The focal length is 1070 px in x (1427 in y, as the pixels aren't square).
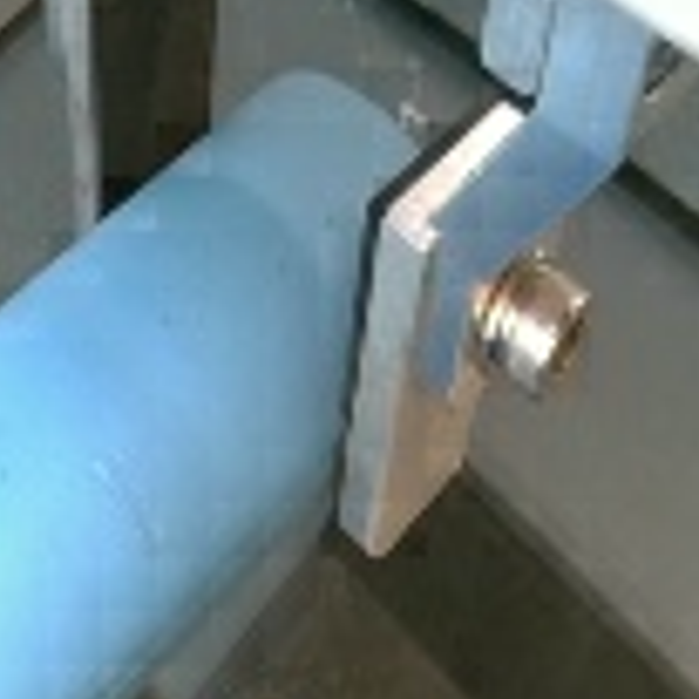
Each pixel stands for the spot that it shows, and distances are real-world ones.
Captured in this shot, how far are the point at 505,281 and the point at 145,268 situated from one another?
1.79 inches

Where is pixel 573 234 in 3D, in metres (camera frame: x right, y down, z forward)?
(0.074, -0.028, 0.383)

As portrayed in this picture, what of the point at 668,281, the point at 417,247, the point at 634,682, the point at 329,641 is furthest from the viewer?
the point at 668,281

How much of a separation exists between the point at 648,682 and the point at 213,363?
0.589ft

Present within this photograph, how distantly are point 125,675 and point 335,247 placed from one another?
5.1cm

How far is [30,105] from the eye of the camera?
40.5 centimetres

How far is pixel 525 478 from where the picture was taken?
1.115 feet

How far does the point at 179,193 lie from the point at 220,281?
0.044 feet

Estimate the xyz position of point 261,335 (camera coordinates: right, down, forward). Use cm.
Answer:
(-1.1, -0.1, 13.7)

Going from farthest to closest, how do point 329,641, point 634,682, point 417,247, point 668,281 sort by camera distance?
point 668,281, point 329,641, point 634,682, point 417,247

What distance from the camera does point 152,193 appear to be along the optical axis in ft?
0.481

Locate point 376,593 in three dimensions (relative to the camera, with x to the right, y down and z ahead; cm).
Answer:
(0.8, 5.4, 31.2)

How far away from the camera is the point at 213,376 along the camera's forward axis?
133 mm

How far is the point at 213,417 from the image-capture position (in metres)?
0.132

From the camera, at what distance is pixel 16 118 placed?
40.2 centimetres

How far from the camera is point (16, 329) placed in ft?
0.428

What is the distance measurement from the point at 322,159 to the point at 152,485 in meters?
0.047

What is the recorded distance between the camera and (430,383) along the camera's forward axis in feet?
0.420

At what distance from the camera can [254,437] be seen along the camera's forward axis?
13.5cm

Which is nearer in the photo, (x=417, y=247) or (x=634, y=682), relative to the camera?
(x=417, y=247)

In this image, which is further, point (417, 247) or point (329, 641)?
point (329, 641)
